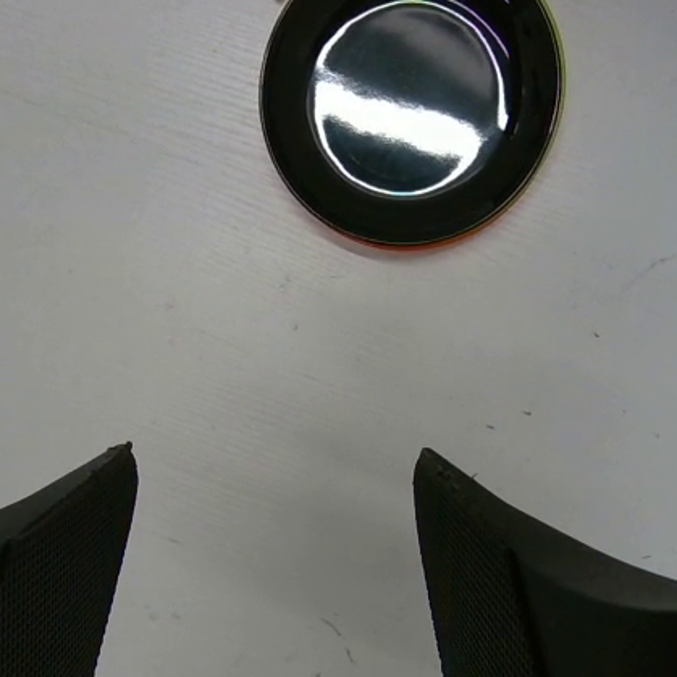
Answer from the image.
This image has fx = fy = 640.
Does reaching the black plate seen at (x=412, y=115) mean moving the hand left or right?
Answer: right
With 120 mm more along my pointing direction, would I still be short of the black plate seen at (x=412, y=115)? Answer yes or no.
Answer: yes
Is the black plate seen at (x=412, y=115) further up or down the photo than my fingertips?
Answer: up
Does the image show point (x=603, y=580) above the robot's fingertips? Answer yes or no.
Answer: no
